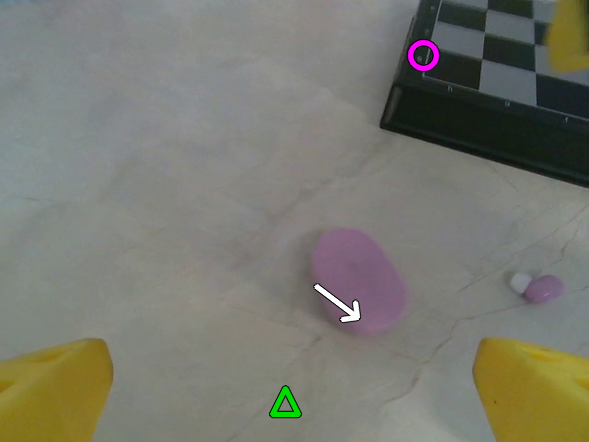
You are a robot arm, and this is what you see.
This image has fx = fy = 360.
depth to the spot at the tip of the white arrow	18.9 cm.
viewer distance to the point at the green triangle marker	17.9 cm.
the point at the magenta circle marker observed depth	27.3 cm.
